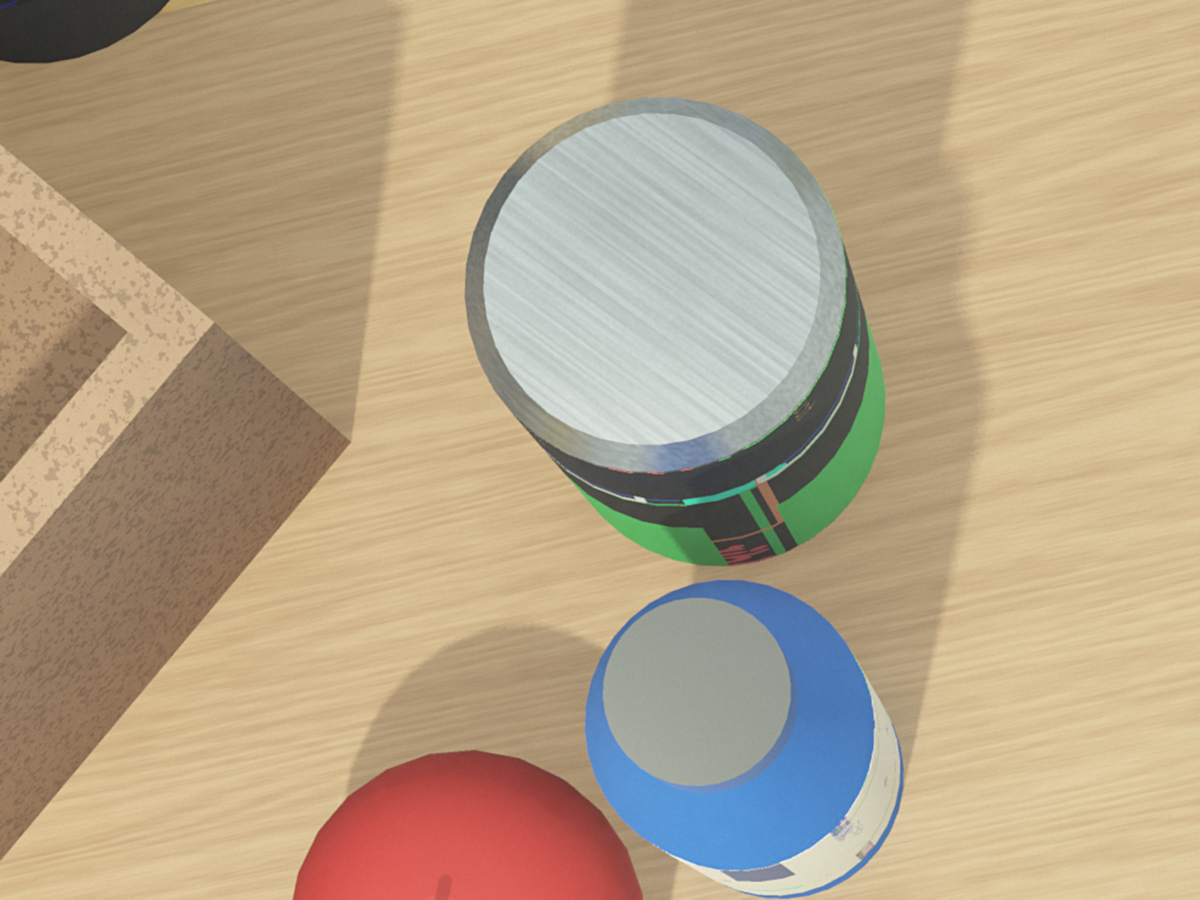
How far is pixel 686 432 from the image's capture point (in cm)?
63.4

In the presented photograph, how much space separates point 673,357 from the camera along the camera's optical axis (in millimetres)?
636

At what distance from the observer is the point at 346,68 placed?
0.78 metres

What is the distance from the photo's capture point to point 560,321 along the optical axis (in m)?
0.64

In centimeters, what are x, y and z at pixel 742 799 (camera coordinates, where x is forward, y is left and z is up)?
(61.5, -2.3, -5.7)

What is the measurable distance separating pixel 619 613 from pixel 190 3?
16.0 cm

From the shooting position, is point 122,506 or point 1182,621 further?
point 1182,621

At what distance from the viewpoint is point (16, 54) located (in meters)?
0.78

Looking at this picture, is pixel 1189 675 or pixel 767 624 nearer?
pixel 767 624

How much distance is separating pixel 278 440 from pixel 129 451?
0.230 feet

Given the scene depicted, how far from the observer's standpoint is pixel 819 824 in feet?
2.08

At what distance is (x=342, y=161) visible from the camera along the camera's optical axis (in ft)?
2.55

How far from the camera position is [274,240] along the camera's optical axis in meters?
0.78

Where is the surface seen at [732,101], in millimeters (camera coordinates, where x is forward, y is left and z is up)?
(769, -27, 72)

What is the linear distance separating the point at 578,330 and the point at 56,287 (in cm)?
17.8

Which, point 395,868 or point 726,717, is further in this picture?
point 395,868
